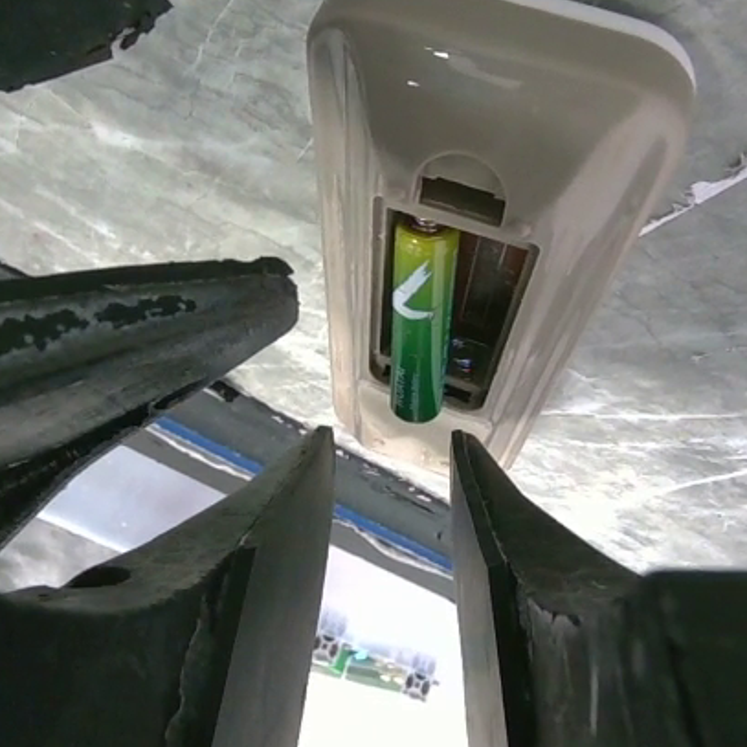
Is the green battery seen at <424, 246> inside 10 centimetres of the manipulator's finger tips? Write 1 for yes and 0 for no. 1
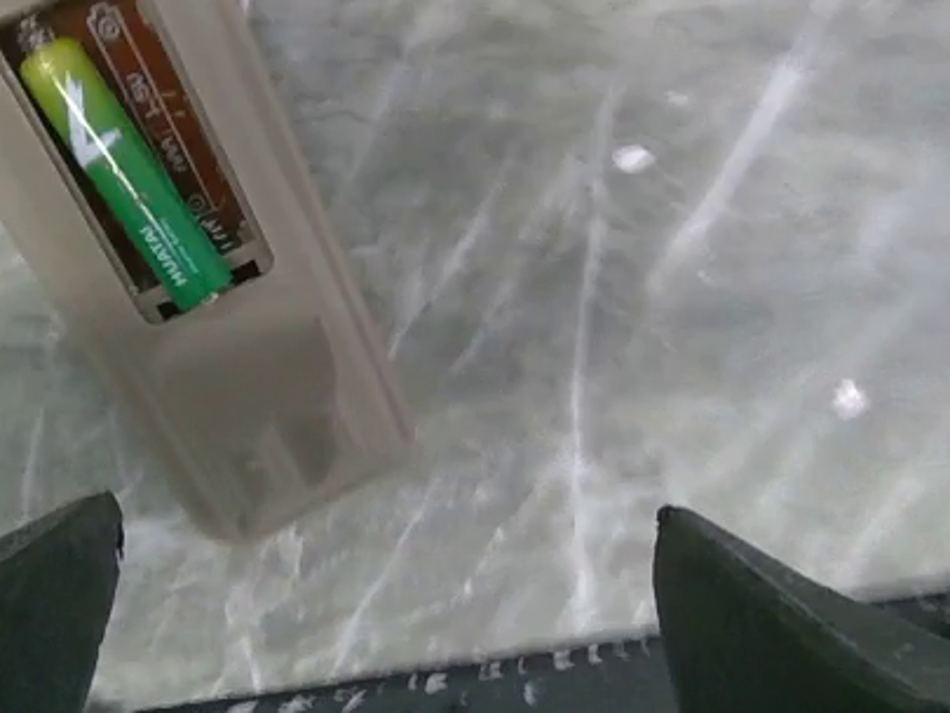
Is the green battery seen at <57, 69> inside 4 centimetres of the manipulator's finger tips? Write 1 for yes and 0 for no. 0
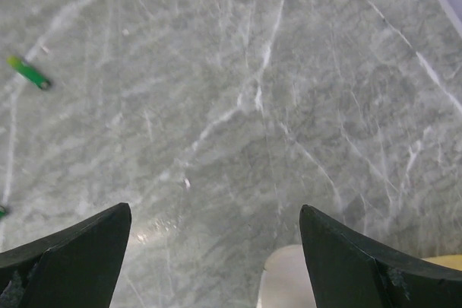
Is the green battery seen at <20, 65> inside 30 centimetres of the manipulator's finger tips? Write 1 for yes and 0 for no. 1
